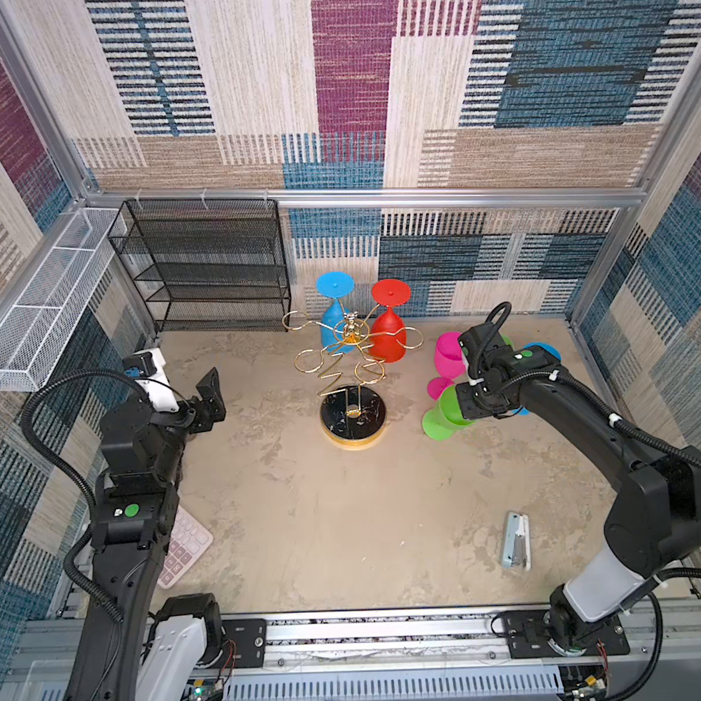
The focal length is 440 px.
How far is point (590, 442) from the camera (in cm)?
52.7
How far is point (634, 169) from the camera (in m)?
0.943
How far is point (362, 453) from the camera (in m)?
0.981
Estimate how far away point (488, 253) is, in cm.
111.8
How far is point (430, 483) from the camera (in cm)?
93.3
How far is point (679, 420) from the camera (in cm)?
89.3
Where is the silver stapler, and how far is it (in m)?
(517, 528), 0.846 m
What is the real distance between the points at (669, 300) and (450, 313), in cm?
50.8
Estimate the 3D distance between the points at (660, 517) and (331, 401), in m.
0.689
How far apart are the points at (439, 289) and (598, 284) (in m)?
0.410
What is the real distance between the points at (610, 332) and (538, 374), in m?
0.667
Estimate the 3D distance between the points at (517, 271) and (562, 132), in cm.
35.3
